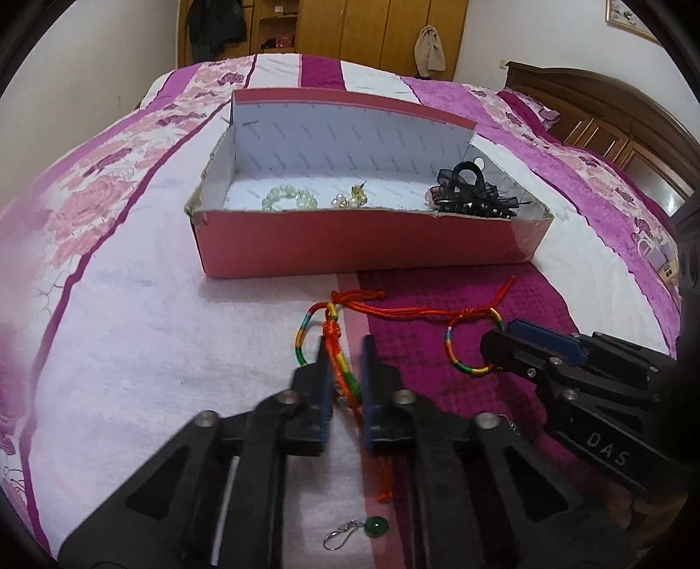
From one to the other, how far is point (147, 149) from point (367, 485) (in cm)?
43.3

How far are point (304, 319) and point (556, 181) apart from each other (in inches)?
24.99

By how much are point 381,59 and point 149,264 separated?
2.731 m

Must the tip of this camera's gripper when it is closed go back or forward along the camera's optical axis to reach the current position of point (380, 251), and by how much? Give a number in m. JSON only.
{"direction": "forward", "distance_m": 0.023}

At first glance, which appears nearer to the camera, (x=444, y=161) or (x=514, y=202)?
(x=514, y=202)

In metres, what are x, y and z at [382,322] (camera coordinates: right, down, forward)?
(0.020, 0.023, 0.141)

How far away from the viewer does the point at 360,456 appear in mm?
94

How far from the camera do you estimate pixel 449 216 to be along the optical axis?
0.459ft

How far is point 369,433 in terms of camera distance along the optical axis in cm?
6.9

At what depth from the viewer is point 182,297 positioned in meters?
0.131

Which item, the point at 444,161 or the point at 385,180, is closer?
the point at 385,180

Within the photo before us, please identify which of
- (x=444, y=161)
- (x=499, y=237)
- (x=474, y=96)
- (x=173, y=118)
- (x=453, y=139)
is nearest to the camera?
(x=499, y=237)

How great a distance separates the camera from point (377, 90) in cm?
85.5

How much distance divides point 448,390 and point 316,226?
0.342 feet

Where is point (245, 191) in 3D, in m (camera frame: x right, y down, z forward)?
(-0.088, -0.077, 0.217)

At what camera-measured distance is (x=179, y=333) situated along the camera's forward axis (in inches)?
4.59

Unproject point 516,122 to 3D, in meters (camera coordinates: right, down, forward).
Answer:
(0.868, -0.793, 0.990)

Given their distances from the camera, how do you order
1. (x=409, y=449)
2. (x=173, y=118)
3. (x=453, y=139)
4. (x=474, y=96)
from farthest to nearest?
(x=474, y=96), (x=173, y=118), (x=453, y=139), (x=409, y=449)

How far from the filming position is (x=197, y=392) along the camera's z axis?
9.9 centimetres

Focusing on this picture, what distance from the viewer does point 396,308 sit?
0.145 m

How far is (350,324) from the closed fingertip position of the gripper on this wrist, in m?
0.014

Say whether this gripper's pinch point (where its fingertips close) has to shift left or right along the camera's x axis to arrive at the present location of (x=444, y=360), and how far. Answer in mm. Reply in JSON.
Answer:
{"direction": "right", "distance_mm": 52}

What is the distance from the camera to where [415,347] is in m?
0.131

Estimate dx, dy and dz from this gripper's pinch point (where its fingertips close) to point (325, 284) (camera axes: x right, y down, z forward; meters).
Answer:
(-0.011, -0.031, 0.024)

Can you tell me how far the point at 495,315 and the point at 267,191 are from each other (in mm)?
202

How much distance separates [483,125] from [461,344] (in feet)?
3.166

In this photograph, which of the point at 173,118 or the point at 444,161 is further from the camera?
the point at 173,118
